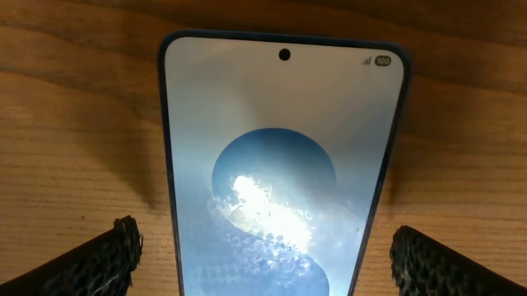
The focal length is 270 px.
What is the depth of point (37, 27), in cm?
8.3
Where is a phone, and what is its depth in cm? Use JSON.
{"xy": [282, 104], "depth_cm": 8.4}
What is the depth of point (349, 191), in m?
0.095
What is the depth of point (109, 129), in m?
0.096
